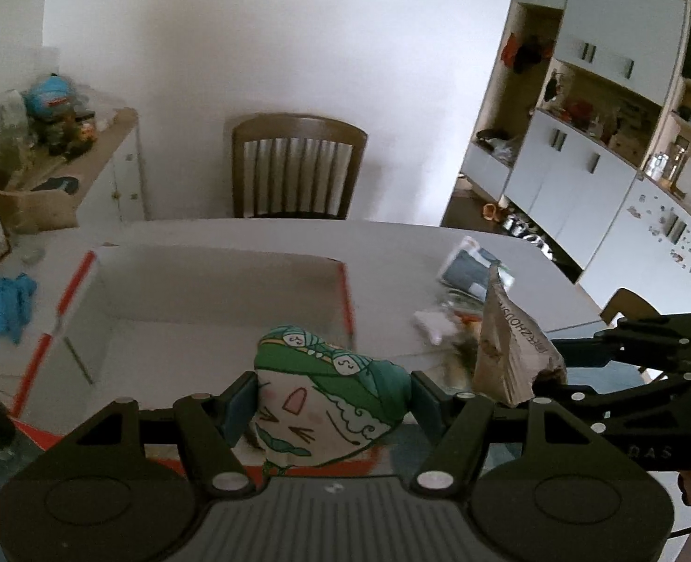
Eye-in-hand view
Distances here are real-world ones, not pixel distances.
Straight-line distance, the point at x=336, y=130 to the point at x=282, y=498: 114 centimetres.
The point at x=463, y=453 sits 7 centimetres from the camera.
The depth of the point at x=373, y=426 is 13 centimetres.
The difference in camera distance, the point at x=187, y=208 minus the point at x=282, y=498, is 111 centimetres.
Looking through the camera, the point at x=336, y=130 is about 106 centimetres away.
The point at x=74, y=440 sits 6 centimetres from the camera.
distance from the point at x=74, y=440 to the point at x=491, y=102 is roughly 338 centimetres
